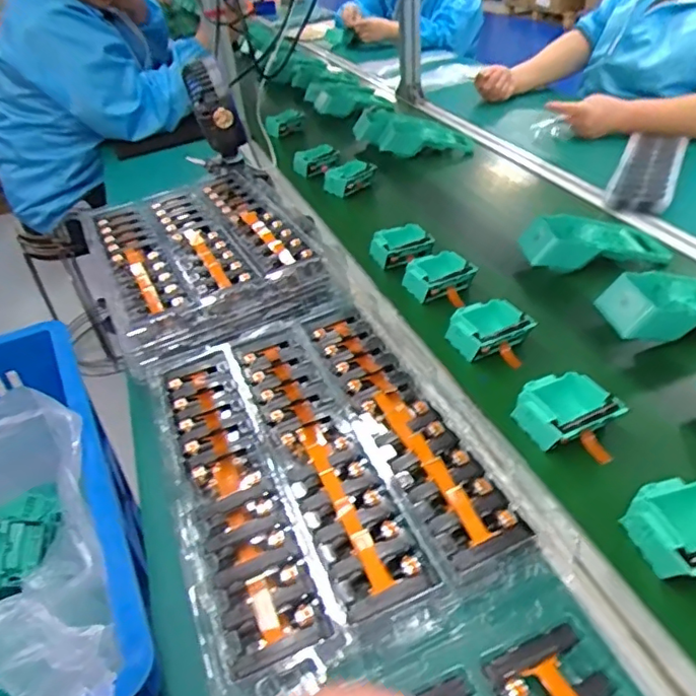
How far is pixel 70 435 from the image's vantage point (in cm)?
49.1

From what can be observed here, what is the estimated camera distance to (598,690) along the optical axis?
0.36 metres

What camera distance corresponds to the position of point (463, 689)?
366 millimetres

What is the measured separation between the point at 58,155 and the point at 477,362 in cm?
129.5

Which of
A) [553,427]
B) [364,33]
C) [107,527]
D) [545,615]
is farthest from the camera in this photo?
[364,33]

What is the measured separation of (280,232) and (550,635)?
0.57 metres

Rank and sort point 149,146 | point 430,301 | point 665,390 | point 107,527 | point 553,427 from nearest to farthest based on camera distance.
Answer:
point 107,527
point 553,427
point 665,390
point 430,301
point 149,146

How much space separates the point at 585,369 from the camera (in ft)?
2.09

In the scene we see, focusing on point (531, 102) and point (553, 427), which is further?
point (531, 102)

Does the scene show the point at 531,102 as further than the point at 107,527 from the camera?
Yes

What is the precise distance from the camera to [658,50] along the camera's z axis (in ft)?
3.77

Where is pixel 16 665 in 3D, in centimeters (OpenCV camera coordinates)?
(-22.1, 21.2, 37.8)

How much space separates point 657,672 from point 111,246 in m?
0.77

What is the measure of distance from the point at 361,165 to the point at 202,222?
360 millimetres

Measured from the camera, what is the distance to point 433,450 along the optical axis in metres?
0.49

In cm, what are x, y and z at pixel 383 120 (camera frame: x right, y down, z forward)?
(7.7, -50.2, 124.8)

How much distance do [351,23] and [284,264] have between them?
161.7 centimetres

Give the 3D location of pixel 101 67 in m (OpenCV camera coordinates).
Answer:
(-0.591, -0.673, 1.360)

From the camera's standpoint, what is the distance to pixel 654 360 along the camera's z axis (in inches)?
25.29

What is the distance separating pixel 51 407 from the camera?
54.0cm

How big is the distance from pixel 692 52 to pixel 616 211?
487mm

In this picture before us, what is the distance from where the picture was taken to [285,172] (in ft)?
3.79
